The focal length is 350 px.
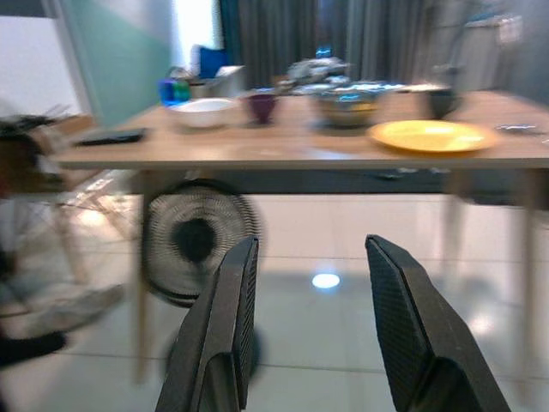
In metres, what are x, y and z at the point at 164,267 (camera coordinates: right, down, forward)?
(-0.274, 0.162, 0.844)

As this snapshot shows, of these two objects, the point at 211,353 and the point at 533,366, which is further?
the point at 533,366

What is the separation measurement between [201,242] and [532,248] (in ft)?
2.528

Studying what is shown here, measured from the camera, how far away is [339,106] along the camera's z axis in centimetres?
81.7

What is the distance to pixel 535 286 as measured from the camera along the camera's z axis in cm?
82.1

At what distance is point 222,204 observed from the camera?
33.36 inches

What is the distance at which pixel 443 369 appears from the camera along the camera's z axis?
64mm

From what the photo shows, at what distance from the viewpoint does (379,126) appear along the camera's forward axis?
0.763m

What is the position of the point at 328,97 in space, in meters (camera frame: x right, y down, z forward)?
(0.126, -0.249, 0.833)

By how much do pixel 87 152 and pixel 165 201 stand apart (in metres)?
0.201

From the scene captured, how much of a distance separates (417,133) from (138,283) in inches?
29.27

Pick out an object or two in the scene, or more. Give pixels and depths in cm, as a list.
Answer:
- dark mug [440,101]: 82.9 cm
- purple cup [261,106]: 87.8 cm
- metal bowl [348,105]: 80.6 cm

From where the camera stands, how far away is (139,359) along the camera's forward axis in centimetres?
99.2

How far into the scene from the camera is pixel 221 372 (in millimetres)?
62

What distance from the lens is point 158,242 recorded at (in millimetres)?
832

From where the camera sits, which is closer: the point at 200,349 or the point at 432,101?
the point at 200,349

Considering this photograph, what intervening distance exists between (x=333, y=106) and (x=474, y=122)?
328mm
